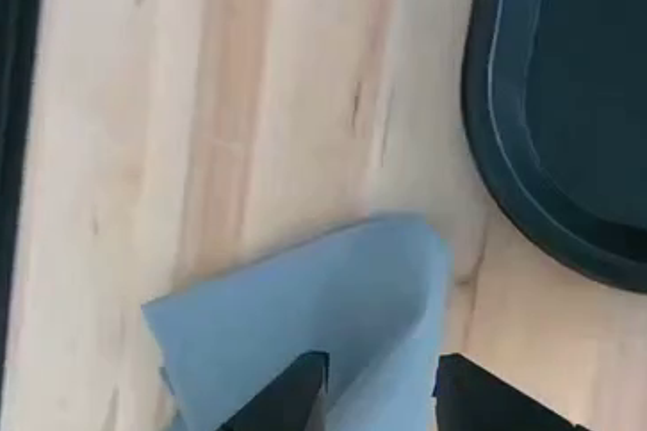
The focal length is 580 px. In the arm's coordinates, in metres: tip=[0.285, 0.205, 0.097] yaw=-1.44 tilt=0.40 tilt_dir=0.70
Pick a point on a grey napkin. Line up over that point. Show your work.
Grey napkin: pixel (346, 296)
Going straight down, the gripper lands at: (431, 334)
Error right in the picture ≈ -0.031 m
Error up in the picture ≈ 0.014 m
Picture right, in the arm's axes = (cos(yaw), sin(yaw)) = (cos(-1.44), sin(-1.44)) = (0.130, -0.991)
Picture up, in the arm's axes = (-sin(yaw), cos(yaw)) = (0.991, 0.130)
Move = error right * picture right + error up * picture up = -0.031 * (0.130, -0.991) + 0.014 * (0.991, 0.130) = (0.010, 0.033) m
New position = tip + move = (0.285, 0.205) + (0.010, 0.033) = (0.295, 0.238) m
Length of the move = sqrt(0.010^2 + 0.033^2) = 0.034 m
Already lined up (within 0.02 m)? 0.034 >= 0.02, so no
